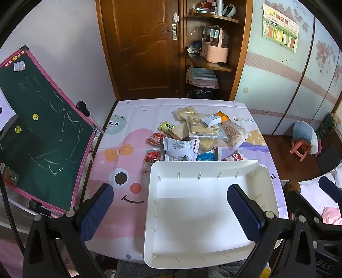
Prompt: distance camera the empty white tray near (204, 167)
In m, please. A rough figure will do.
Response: 0.33 m.

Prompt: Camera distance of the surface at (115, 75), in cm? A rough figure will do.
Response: Approximately 145 cm.

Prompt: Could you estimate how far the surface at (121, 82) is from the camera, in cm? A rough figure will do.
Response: Approximately 153 cm.

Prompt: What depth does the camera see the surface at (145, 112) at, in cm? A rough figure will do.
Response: Looks like 57 cm.

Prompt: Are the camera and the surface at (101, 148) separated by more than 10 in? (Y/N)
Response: Y

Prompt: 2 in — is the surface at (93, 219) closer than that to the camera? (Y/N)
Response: N

